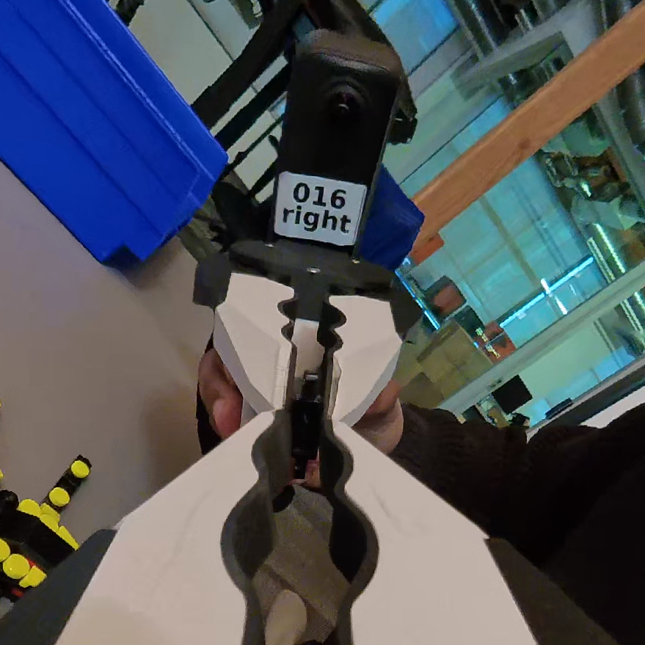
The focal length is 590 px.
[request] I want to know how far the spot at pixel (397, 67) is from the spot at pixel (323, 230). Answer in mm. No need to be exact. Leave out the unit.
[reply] 70
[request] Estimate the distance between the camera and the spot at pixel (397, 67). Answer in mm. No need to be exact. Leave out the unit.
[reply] 265
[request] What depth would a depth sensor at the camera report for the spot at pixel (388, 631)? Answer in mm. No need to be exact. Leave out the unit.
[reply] 70
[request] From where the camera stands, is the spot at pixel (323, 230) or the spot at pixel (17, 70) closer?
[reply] spot at pixel (323, 230)
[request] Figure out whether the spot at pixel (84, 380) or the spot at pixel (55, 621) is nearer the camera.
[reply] spot at pixel (55, 621)
